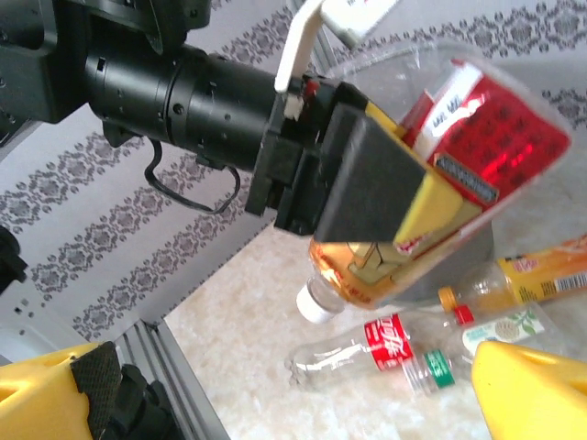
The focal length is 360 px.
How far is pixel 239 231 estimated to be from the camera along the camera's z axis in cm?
90.8

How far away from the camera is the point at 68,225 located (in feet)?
2.280

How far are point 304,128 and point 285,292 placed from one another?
512 millimetres

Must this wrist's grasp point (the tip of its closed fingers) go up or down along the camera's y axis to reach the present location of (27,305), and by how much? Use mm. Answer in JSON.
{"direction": "down", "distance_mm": 49}

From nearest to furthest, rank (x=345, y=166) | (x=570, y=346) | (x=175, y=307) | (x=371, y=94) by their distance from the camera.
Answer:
1. (x=345, y=166)
2. (x=570, y=346)
3. (x=371, y=94)
4. (x=175, y=307)

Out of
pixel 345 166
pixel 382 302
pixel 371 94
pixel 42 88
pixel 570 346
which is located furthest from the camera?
pixel 371 94

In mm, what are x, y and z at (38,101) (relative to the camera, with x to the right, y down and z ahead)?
(-127, -61, 177)

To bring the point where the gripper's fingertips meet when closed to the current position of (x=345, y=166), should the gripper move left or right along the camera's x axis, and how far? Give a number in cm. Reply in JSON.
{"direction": "right", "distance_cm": 2.1}

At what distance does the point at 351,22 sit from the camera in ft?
0.525

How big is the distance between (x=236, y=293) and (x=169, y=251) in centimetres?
20.5

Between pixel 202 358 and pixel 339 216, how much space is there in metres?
0.563

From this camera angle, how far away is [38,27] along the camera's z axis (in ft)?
0.586

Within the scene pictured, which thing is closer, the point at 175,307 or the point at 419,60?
the point at 419,60

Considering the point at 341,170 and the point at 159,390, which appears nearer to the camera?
the point at 341,170

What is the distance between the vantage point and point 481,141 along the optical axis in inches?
6.34

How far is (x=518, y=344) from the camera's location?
36.6 cm

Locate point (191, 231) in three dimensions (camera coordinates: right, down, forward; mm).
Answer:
(-238, 18, 839)

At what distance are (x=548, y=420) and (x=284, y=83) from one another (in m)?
0.155

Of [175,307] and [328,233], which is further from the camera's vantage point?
[175,307]

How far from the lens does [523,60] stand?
570mm

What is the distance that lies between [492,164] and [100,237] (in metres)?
0.751

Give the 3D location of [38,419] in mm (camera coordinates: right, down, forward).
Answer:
(-47, 36, 66)

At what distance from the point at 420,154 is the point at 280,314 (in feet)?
1.647

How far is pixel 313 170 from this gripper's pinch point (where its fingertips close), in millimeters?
91

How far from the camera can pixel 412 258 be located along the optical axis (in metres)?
0.199

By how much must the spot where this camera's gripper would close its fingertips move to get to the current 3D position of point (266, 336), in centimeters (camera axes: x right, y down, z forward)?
(-4.6, 15.5, 51.2)

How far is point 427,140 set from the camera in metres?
0.170
